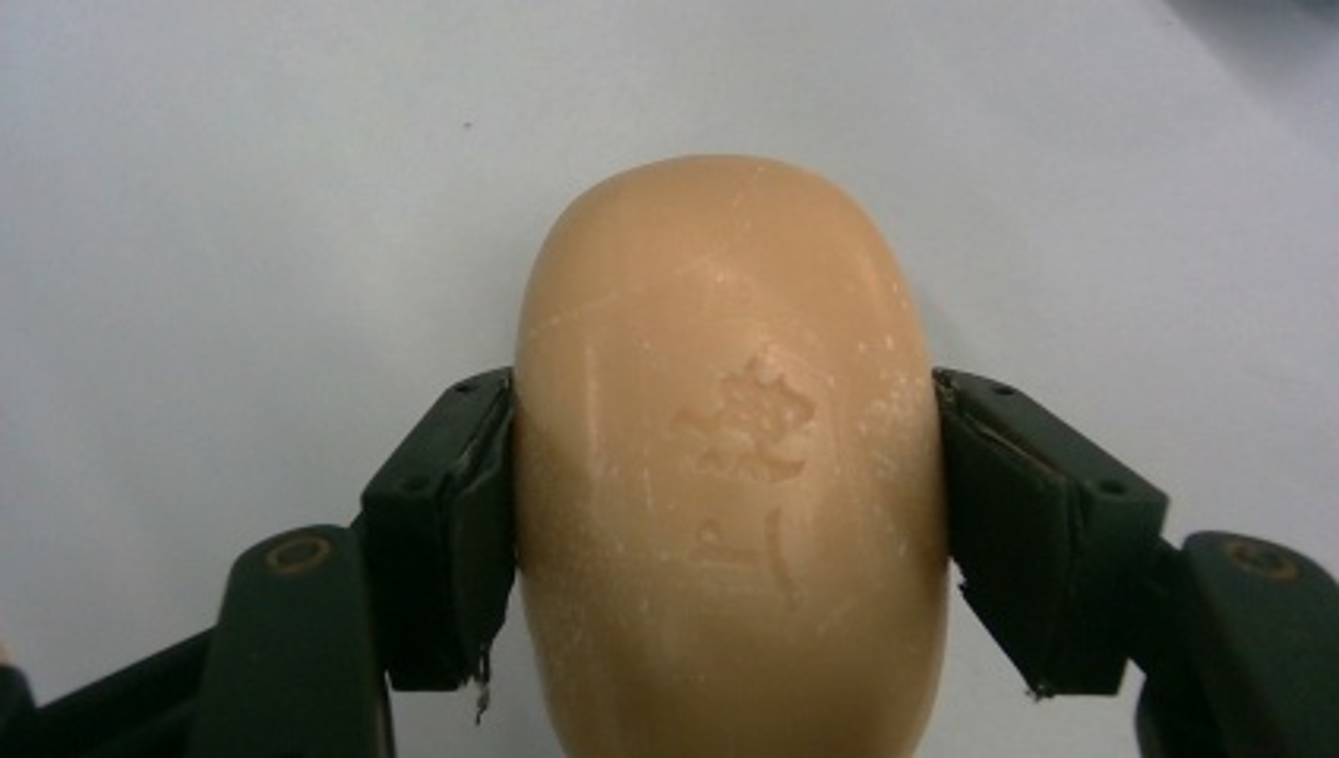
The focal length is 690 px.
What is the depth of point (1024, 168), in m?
0.169
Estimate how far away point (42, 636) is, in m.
0.130
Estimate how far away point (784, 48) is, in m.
0.170
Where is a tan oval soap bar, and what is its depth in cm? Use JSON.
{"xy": [731, 484], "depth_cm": 7.0}
